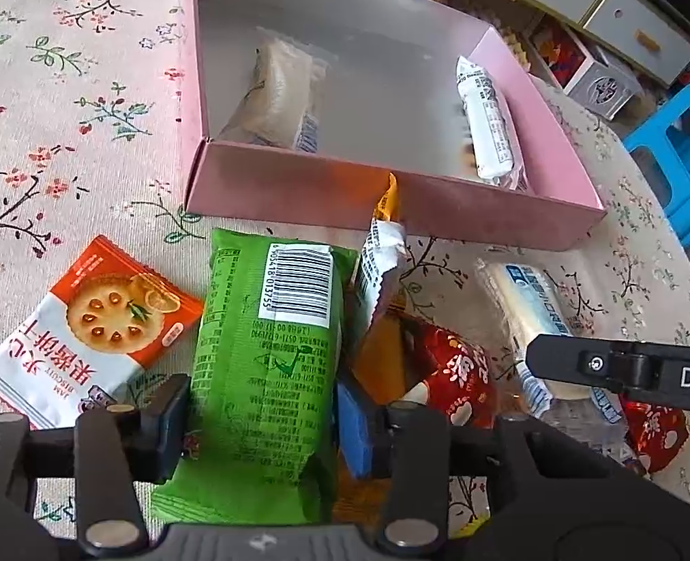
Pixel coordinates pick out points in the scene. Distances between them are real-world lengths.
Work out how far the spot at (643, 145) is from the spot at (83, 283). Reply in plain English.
Between the spot at (643, 145) and the spot at (83, 283), the distance is 1485 mm.
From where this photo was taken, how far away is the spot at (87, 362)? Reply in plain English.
The depth of the spot at (87, 362) is 153 mm.
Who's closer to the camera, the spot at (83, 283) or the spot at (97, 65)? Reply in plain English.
The nearer to the camera, of the spot at (83, 283) and the spot at (97, 65), is the spot at (83, 283).
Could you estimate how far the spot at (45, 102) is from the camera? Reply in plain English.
The spot at (45, 102) lies at roughly 209 mm from the camera.
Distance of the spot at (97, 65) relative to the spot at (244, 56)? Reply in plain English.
The straight-line distance between the spot at (244, 56) and the spot at (97, 65) is 91 mm.
